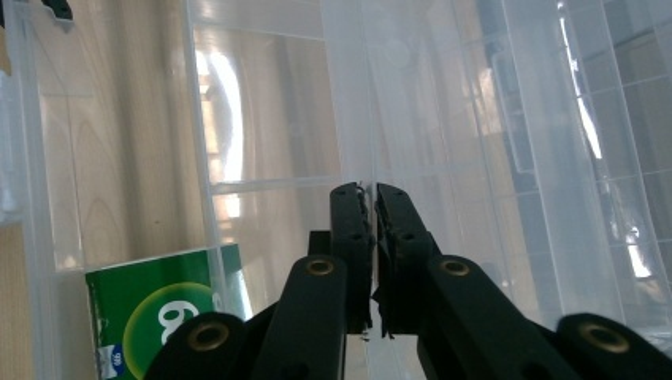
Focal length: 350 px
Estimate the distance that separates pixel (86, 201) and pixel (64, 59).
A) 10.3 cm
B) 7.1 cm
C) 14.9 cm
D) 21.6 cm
A) 10.3 cm
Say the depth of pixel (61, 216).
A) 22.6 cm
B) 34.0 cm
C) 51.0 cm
A) 22.6 cm
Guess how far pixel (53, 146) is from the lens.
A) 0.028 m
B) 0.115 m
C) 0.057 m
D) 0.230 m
D) 0.230 m
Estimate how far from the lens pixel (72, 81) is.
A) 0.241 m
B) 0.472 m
A) 0.241 m
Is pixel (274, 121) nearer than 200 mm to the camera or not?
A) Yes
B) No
B) No
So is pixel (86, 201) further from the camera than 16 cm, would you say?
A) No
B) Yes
B) Yes
